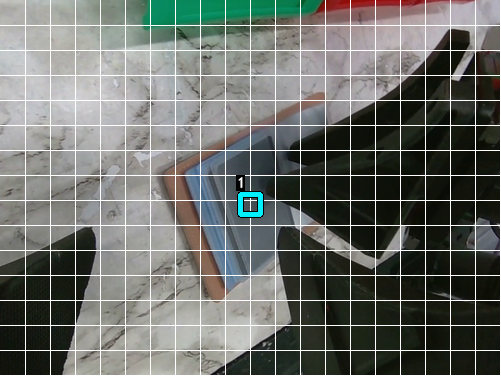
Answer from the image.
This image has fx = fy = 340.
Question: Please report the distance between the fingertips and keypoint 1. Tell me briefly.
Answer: My estimate: 3.9 inches.

